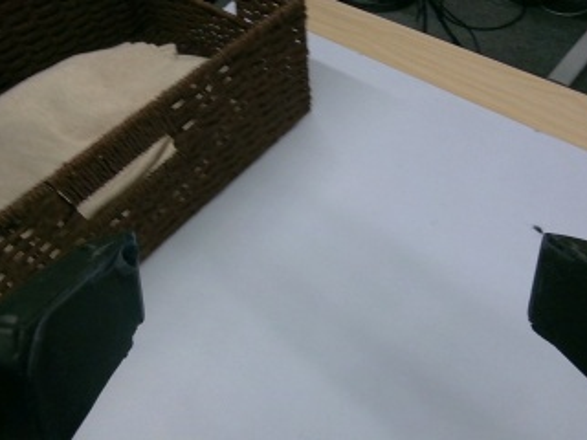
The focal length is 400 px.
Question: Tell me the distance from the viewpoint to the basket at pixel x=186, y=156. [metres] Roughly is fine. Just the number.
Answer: 0.30

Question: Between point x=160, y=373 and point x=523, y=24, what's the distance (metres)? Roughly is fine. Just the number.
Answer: 1.69

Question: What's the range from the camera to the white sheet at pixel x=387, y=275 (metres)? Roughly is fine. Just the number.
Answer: 0.31

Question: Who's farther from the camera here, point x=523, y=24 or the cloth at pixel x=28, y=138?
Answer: point x=523, y=24

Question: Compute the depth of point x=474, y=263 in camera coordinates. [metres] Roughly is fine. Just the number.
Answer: 0.30

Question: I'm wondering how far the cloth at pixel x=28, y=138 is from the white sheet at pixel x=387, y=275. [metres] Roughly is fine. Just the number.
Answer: 0.32

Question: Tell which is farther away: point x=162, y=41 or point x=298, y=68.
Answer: point x=162, y=41

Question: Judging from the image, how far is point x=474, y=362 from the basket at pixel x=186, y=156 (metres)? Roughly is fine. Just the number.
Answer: 0.25

